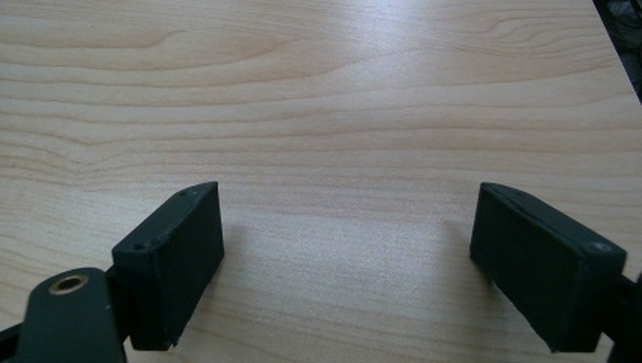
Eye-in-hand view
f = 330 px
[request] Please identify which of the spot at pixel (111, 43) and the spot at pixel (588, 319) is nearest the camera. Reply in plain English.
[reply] Checking the spot at pixel (111, 43) against the spot at pixel (588, 319), the one with less depth is the spot at pixel (588, 319).
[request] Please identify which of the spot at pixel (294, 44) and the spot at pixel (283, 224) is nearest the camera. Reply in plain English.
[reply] Checking the spot at pixel (294, 44) against the spot at pixel (283, 224), the one with less depth is the spot at pixel (283, 224).
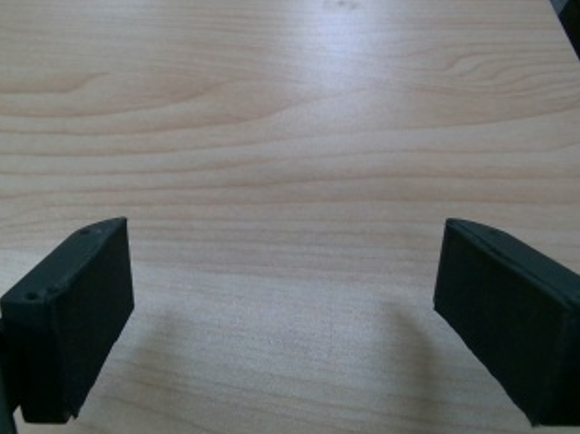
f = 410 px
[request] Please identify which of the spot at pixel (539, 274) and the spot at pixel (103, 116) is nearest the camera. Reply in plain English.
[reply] Checking the spot at pixel (539, 274) against the spot at pixel (103, 116), the one with less depth is the spot at pixel (539, 274).
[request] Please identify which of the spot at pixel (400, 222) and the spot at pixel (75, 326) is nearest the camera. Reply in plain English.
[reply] Checking the spot at pixel (400, 222) against the spot at pixel (75, 326), the one with less depth is the spot at pixel (75, 326).
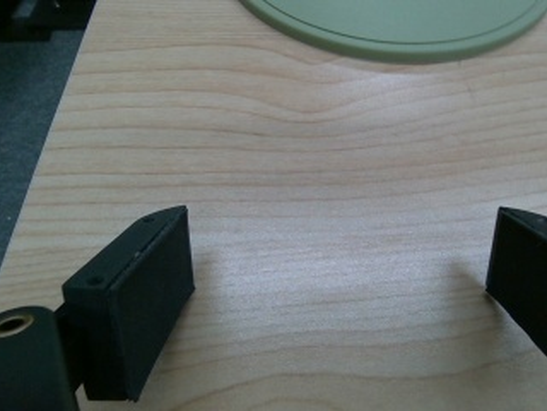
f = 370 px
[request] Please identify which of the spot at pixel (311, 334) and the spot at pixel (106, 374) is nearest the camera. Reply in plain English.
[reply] Checking the spot at pixel (311, 334) against the spot at pixel (106, 374), the one with less depth is the spot at pixel (106, 374).
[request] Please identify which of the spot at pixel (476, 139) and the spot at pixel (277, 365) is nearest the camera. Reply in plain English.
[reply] Checking the spot at pixel (476, 139) against the spot at pixel (277, 365), the one with less depth is the spot at pixel (277, 365).
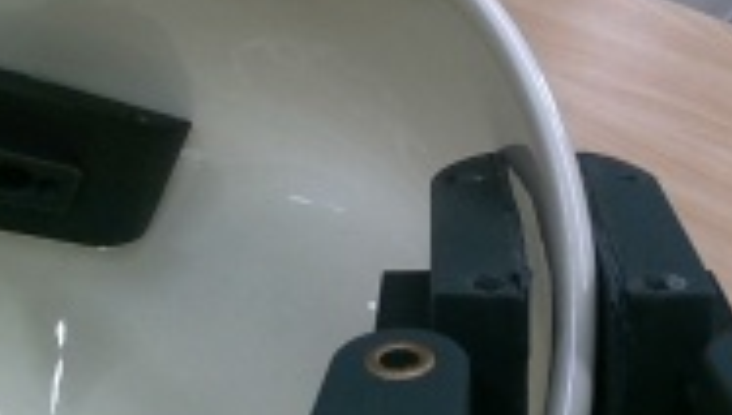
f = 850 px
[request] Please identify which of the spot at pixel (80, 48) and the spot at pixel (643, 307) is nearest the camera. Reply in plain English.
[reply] Checking the spot at pixel (80, 48) against the spot at pixel (643, 307), the one with less depth is the spot at pixel (643, 307).
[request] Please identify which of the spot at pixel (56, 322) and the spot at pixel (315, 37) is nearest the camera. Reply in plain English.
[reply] Checking the spot at pixel (56, 322) against the spot at pixel (315, 37), the one with less depth is the spot at pixel (315, 37).
